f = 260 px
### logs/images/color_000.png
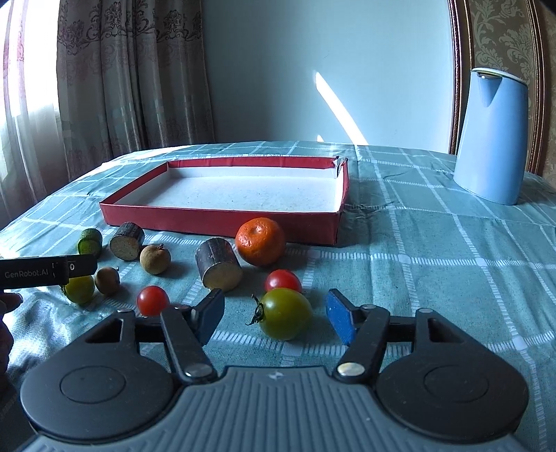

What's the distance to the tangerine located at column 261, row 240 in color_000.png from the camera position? 0.217 m
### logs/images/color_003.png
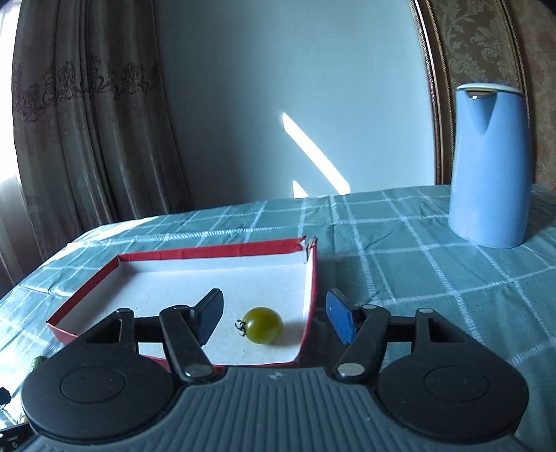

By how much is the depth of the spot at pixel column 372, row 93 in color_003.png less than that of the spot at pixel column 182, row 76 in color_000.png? 0.280 m
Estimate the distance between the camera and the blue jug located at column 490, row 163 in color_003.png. 0.250 m
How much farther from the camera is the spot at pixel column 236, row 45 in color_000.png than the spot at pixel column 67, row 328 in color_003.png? 0.825 m
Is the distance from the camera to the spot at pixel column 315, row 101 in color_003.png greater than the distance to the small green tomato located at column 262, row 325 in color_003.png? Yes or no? Yes
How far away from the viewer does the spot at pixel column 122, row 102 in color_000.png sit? 0.826 m
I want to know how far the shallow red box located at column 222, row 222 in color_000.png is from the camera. 0.261 m
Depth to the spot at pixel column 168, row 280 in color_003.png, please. 0.348 m
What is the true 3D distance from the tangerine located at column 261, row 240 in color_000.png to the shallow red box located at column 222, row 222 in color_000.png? 0.063 m
